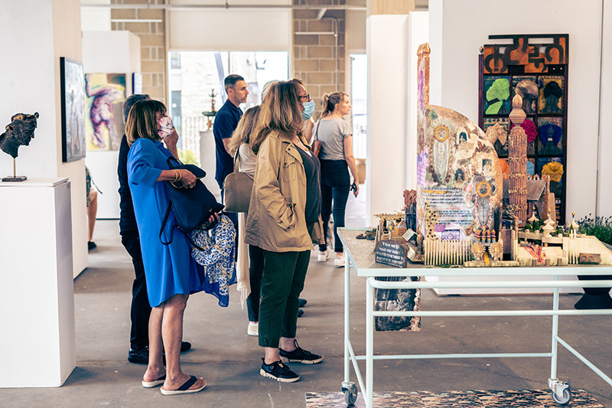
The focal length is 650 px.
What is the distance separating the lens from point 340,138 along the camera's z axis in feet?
19.9

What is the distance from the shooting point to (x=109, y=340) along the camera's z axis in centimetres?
418

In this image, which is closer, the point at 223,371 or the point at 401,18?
the point at 223,371

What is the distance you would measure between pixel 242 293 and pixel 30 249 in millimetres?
1324

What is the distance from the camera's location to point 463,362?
3.76 metres

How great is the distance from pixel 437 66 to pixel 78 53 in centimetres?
333

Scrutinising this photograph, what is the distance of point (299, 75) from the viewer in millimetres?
13641

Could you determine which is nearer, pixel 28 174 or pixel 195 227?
pixel 195 227

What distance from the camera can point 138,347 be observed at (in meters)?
3.78

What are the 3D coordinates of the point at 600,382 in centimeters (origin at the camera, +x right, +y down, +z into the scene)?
(158, 95, 347)

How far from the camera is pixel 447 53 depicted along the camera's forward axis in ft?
16.5

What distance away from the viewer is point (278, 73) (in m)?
13.8

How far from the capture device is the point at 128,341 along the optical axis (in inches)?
163

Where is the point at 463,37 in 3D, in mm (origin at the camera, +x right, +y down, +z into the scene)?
(1216, -1290, 5020)

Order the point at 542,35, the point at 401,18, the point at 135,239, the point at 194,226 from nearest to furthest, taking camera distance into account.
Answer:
the point at 194,226 < the point at 135,239 < the point at 542,35 < the point at 401,18

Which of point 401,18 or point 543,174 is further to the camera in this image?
point 401,18

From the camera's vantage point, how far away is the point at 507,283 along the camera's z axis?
2.57 meters

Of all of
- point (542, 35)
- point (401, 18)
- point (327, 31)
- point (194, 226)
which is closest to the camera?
point (194, 226)

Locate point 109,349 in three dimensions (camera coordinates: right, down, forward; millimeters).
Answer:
(-1213, 895, 3994)

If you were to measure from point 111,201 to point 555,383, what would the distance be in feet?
24.3

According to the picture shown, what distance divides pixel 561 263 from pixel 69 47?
15.5 feet

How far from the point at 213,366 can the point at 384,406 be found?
1082 mm

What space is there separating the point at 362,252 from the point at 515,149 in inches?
32.6
